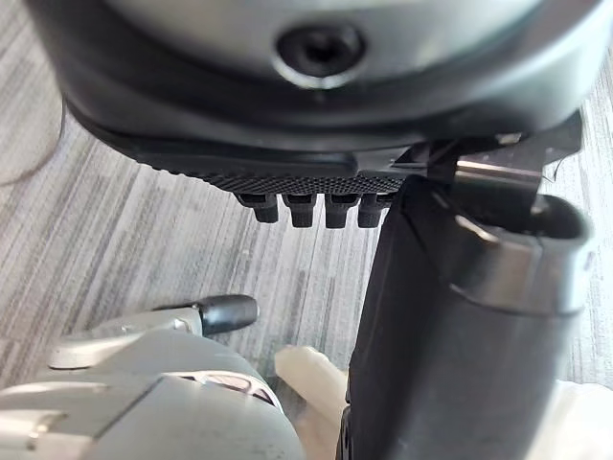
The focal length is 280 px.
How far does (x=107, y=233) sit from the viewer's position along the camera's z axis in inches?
22.37

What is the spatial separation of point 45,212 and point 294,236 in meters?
0.492

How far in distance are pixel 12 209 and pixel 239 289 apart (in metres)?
0.457

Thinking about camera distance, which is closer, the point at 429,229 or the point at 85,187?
the point at 429,229

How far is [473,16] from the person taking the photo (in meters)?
0.038

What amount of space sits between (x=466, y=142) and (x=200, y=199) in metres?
0.646

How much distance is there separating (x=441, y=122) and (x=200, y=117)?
40 mm

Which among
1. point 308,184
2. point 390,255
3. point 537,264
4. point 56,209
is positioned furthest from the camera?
point 56,209

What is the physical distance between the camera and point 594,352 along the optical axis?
78.9cm

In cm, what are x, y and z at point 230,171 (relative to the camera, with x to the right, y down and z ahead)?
(-2.1, -1.8, 6.8)

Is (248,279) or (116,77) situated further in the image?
(248,279)

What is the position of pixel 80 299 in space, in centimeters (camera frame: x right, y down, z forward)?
(-44.8, 10.1, 53.2)

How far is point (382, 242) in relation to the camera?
0.228ft

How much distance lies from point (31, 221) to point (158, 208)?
227 mm

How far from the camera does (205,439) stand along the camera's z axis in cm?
13.2

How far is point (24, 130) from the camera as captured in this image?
57.6 cm

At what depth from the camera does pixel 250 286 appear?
0.612 m

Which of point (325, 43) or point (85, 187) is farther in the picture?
point (85, 187)

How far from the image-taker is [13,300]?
19.84 inches

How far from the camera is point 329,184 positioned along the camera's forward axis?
0.277 ft

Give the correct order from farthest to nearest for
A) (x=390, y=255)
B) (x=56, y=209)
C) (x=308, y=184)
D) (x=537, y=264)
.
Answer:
(x=56, y=209) > (x=308, y=184) > (x=390, y=255) > (x=537, y=264)

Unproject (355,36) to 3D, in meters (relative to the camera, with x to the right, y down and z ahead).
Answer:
(0.005, -0.029, 0.040)

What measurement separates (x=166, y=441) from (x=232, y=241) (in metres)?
0.517
